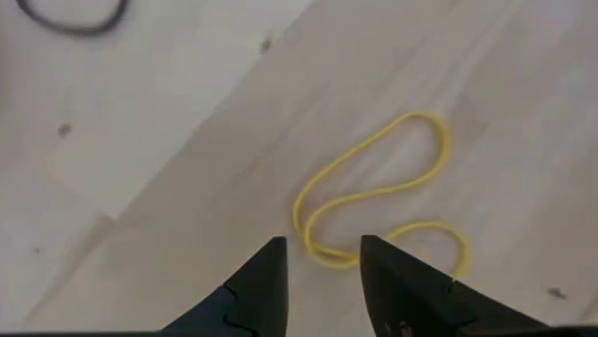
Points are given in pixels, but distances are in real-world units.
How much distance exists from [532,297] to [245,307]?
0.161m

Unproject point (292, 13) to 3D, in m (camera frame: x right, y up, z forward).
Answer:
(-0.003, 0.062, 0.151)

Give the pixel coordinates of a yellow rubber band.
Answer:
(377, 193)

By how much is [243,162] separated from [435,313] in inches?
3.93

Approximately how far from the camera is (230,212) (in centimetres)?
14.6

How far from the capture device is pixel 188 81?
0.470 feet

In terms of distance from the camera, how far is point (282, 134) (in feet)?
0.491

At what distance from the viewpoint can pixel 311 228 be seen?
5.97 inches

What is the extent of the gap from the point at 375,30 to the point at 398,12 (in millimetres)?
13

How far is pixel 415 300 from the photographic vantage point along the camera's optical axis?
69mm

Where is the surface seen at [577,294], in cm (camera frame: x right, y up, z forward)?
(13.0, -5.9, 17.4)

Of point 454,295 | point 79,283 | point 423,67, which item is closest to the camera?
point 454,295

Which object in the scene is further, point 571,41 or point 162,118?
point 571,41

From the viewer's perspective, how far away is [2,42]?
132 mm

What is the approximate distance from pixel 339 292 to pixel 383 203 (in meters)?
0.042

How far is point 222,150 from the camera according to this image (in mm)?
145

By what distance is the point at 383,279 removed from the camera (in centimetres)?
8.5

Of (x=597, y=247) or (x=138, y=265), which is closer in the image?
(x=138, y=265)
